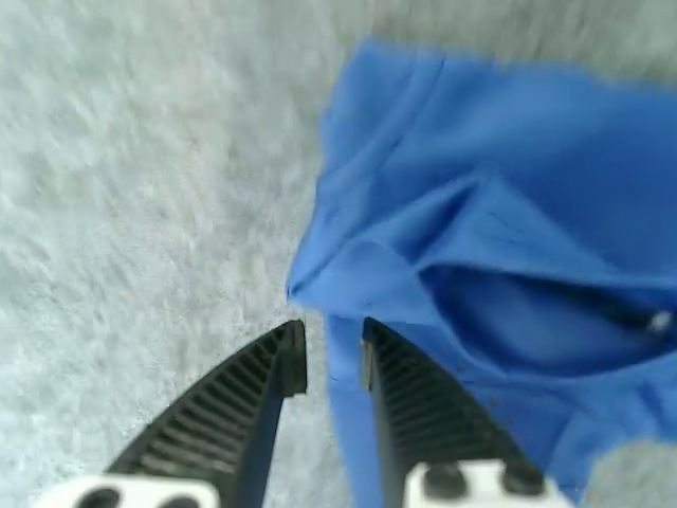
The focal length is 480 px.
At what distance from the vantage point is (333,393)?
182mm

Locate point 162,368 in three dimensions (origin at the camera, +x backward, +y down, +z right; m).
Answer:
(-0.197, 0.047, -0.072)

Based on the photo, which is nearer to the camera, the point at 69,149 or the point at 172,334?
the point at 69,149

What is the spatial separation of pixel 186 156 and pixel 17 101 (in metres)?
0.056

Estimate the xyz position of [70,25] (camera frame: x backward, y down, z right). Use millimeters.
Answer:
(-149, -71, -83)

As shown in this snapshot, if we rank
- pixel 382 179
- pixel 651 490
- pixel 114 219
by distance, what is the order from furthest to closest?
pixel 651 490
pixel 114 219
pixel 382 179

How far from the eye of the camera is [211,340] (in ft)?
0.633

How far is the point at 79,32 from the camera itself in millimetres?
150

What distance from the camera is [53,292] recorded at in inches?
7.18

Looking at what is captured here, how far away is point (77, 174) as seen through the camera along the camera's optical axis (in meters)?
0.166

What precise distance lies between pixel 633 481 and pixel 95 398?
25.4cm

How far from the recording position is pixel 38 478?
22.0cm

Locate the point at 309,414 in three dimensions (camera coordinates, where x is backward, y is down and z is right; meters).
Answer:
(-0.209, 0.070, -0.012)

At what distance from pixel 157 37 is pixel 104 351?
121 millimetres

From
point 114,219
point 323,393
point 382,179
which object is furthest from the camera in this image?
point 323,393

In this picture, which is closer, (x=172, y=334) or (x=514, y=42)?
(x=514, y=42)

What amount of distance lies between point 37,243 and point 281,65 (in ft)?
0.360

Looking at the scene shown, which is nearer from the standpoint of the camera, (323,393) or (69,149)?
(69,149)

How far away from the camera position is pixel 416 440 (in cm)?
8.7

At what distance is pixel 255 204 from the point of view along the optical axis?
0.171m

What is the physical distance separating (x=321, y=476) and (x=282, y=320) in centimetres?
8.6

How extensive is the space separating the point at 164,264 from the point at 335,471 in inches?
4.89

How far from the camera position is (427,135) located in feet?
0.466
